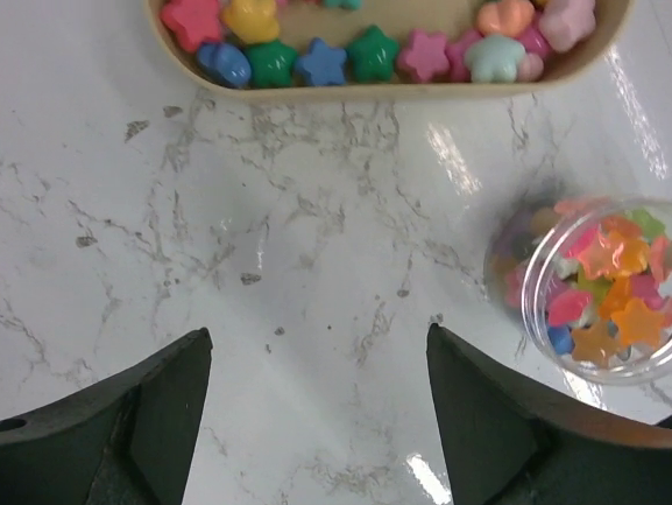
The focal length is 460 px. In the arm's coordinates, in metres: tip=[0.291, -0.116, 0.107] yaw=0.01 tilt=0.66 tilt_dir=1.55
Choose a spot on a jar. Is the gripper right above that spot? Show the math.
Jar: at (586, 273)
Where the gripper would land: (315, 276)
Offset right in the image ~ 0.123 m
Offset up in the image ~ 0.008 m
Image right, in the arm's axes = (cos(yaw), sin(yaw)) = (cos(0.01), sin(0.01)) = (1.000, 0.010)
Image up, in the arm's axes = (-sin(yaw), cos(yaw)) = (-0.010, 1.000)
Move = offset right * image right + offset up * image up = 0.123 * (1.000, 0.010) + 0.008 * (-0.010, 1.000) = (0.123, 0.009) m
New position = tip + move = (0.291, -0.116) + (0.123, 0.009) = (0.414, -0.107) m
Distance to move = sqrt(0.123**2 + 0.009**2) = 0.123 m
Lined up (within 0.02 m)? 0.123 >= 0.02, so no
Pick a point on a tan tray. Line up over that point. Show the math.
Tan tray: at (304, 20)
Where the gripper would land: (315, 276)
Offset right in the image ~ -0.004 m
Offset up in the image ~ 0.121 m
Image right, in the arm's axes = (cos(yaw), sin(yaw)) = (cos(0.01), sin(0.01)) = (1.000, 0.010)
Image up, in the arm's axes = (-sin(yaw), cos(yaw)) = (-0.010, 1.000)
Move = offset right * image right + offset up * image up = -0.004 * (1.000, 0.010) + 0.121 * (-0.010, 1.000) = (-0.005, 0.121) m
New position = tip + move = (0.291, -0.116) + (-0.005, 0.121) = (0.286, 0.005) m
Distance to move = sqrt((-0.005)**2 + 0.121**2) = 0.121 m
Lined up before moving (within 0.02 m)? 0.121 >= 0.02, so no
